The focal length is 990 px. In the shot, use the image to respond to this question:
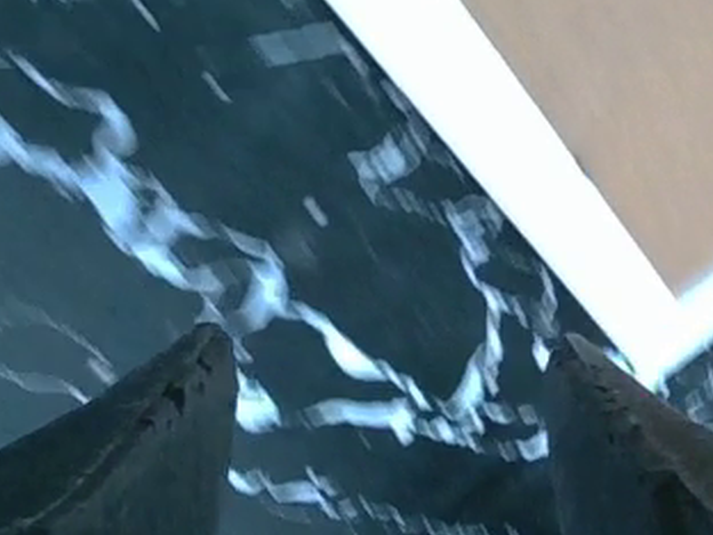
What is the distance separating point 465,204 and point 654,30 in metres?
0.061

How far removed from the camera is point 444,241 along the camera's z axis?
0.781ft

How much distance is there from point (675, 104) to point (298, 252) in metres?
0.089

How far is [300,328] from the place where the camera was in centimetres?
24.1

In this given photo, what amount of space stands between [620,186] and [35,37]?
125mm

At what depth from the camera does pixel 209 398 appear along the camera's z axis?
0.435ft

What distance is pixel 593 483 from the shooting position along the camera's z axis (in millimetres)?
112

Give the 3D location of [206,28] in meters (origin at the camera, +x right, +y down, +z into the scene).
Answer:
(-0.028, -0.045, 0.185)

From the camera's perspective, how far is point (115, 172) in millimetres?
198

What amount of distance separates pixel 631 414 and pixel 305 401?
15.9 centimetres

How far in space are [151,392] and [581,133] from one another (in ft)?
0.404

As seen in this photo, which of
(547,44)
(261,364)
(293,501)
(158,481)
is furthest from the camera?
(293,501)

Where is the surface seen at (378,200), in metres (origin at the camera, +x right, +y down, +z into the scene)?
(0.005, -0.015, 0.224)

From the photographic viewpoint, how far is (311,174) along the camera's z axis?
0.702ft

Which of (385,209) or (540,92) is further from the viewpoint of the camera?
(385,209)

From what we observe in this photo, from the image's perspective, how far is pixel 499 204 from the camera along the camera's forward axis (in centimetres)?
23.6

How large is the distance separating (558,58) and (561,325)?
3.96 inches

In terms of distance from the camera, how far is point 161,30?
0.183 metres

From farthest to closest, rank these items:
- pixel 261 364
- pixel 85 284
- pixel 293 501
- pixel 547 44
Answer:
pixel 293 501, pixel 261 364, pixel 85 284, pixel 547 44

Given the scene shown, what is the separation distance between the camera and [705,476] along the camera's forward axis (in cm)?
8.8

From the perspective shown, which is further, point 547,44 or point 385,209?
point 385,209

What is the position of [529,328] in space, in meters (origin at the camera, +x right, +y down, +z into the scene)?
(0.047, 0.016, 0.267)

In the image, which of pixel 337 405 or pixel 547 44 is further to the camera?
pixel 337 405
